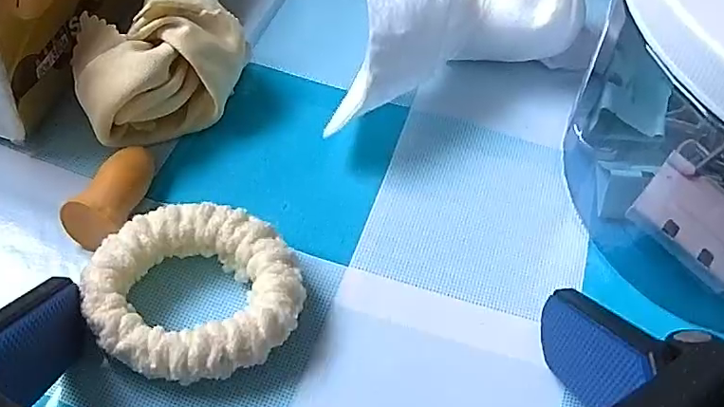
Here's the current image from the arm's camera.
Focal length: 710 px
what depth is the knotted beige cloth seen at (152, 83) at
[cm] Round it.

~17 centimeters

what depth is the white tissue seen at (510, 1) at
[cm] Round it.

~19 centimeters

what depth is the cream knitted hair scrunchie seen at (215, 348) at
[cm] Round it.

~14 centimeters

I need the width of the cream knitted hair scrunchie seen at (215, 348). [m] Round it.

~0.05 meters

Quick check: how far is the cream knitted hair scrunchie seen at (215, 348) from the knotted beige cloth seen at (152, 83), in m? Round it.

~0.07 meters

